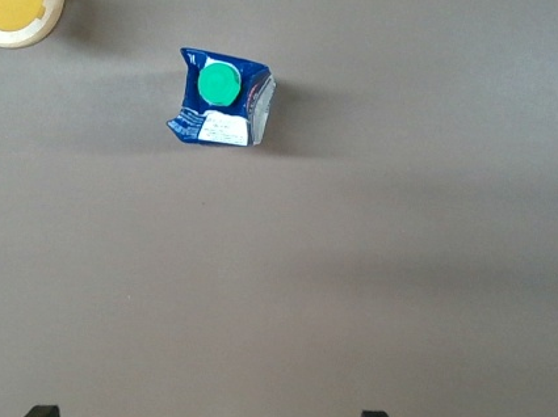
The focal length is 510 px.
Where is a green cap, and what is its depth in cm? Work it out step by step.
Pixel: (219, 80)
Edges: (219, 62), (219, 105)
Span in pixels = 105 - 62 = 43 px
Real span: about 3.2 cm
Distance = focal length * real span / span in pixels = 510 * 3.2 / 43 = 38.0 cm
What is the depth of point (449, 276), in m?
0.61
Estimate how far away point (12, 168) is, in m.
0.62
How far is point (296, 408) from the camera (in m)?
0.67
